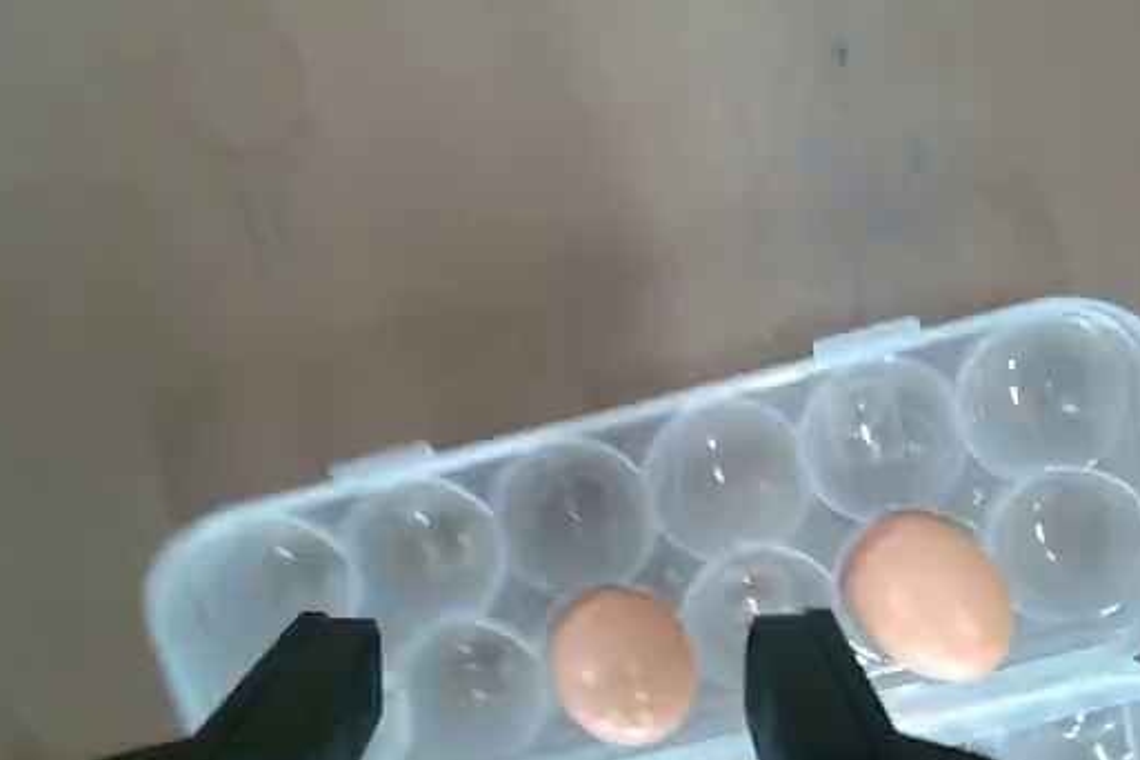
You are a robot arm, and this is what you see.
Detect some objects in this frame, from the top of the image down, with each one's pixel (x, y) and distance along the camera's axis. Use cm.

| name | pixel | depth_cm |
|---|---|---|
| brown egg | [916, 583] | 24.5 |
| brown egg | [623, 663] | 24.8 |

